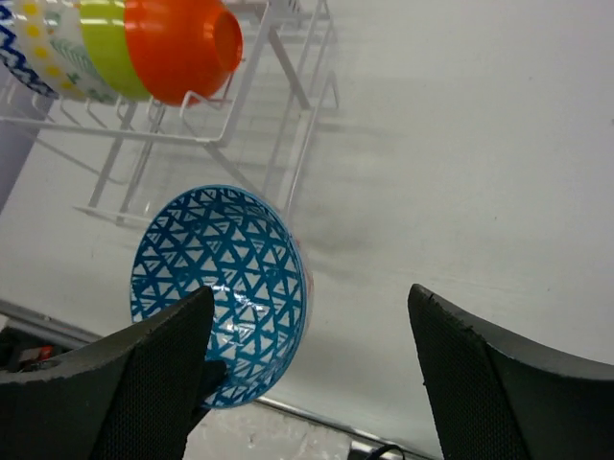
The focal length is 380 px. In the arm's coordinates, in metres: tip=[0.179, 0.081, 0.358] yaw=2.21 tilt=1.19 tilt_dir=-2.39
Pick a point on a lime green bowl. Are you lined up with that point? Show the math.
Lime green bowl: pixel (101, 19)
Spot straight below the gripper: (393, 328)
Error right in the image ≈ -0.178 m
Error up in the image ≈ 0.217 m
Image right, in the arm's axes = (cos(yaw), sin(yaw)) = (cos(2.21), sin(2.21)) = (-0.597, 0.803)
Image up, in the arm's axes = (-sin(yaw), cos(yaw)) = (-0.803, -0.597)
Move = error right × image right + error up × image up = -0.178 × (-0.597, 0.803) + 0.217 × (-0.803, -0.597) = (-0.068, -0.272) m
Target = tip + move = (0.179, 0.081) + (-0.068, -0.272) = (0.111, -0.191) m
Length of the move = √((-0.068)² + (-0.272)²) = 0.280 m
Lined up (within 0.02 m)? 0.280 ≥ 0.02, so no
